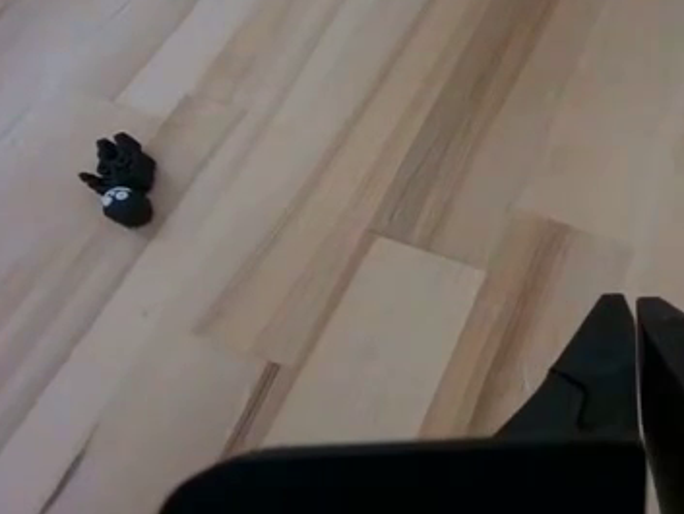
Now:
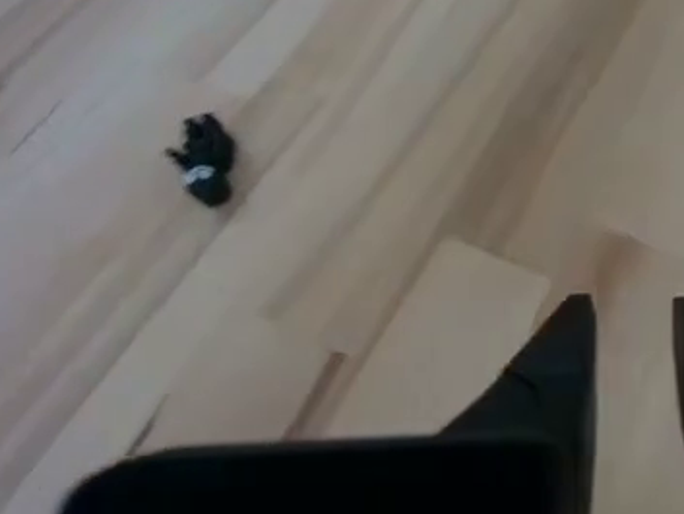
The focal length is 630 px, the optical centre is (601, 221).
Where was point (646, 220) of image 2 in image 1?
[578, 204]
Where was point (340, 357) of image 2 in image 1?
[275, 367]
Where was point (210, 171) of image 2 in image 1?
[126, 192]
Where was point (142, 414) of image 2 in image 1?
[76, 441]
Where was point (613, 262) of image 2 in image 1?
[549, 252]
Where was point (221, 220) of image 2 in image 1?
[144, 240]
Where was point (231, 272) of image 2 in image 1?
[158, 292]
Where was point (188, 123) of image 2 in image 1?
[102, 144]
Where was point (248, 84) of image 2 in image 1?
[165, 100]
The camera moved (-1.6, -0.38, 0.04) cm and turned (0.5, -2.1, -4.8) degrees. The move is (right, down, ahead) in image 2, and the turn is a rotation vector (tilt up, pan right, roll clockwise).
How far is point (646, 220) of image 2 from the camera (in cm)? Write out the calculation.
Same point in image 1: (578, 204)
Lens distortion: small
Corrected for the turn = (578, 204) rotated by (-0.5, 2.1, 4.8) degrees = (602, 209)
Disparity in x = 602 - 646 = -44 px
Pixels from centre = 602 - 601 = 1 px
Depth = (focal length * move right - pixels from centre * move ahead) / disparity = (630 * (-1.6) - 1 * 0.04) / (-44) = (-1008 - 0.04) / (-44) = -1008.04 / (-44) = 22.9 cm
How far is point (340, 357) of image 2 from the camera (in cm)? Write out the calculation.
Same point in image 1: (275, 367)
Lens distortion: small
Corrected for the turn = (275, 367) rotated by (-0.5, 2.1, 4.8) degrees = (292, 344)
Disparity in x = 292 - 340 = -48 px
Pixels from centre = 292 - 601 = -309 px
Depth = (focal length * move right - pixels from centre * move ahead) / disparity = (630 * (-1.6) - (-309) * 0.04) / (-48) = (-1008 - (-12.36)) / (-48) = -995.64 / (-48) = 20.7 cm
